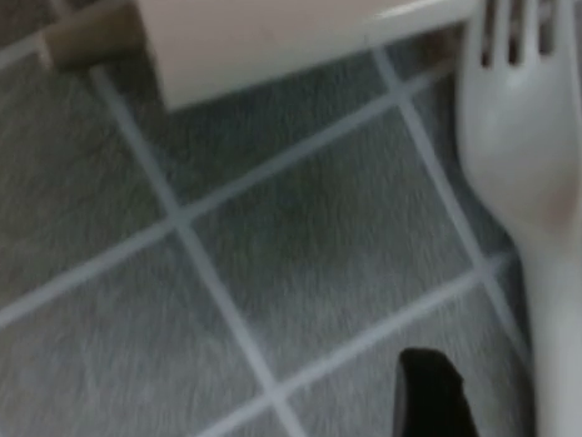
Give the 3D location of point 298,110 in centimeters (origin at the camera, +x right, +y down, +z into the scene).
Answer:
(0.2, -2.2, 15.4)

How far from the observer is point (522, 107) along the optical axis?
0.539 feet

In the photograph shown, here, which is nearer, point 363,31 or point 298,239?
point 363,31

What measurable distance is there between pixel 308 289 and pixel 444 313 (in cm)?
3.1

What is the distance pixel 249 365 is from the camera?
15.6cm

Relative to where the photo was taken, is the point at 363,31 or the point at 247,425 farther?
the point at 247,425

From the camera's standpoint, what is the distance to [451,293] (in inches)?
6.46

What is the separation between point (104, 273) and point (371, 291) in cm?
5.5

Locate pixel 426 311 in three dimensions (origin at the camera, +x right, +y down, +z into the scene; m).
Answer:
(0.029, 0.020, 0.163)

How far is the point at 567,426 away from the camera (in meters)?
0.170

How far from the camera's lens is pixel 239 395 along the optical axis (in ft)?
0.512

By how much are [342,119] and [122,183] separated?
4.7cm

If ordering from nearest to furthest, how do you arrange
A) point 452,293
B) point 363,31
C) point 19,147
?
point 363,31
point 19,147
point 452,293

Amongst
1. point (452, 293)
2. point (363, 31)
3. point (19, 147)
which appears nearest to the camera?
point (363, 31)

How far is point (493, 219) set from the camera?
165 mm

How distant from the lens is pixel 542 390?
169 mm

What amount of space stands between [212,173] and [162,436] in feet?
0.178

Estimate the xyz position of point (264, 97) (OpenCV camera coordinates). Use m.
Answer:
(-0.005, -0.025, 0.152)

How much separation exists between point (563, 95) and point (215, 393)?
3.84 inches

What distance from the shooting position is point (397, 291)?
0.530 ft

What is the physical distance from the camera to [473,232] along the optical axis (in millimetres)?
164

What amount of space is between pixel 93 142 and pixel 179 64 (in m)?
0.039

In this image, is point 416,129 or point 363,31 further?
point 416,129
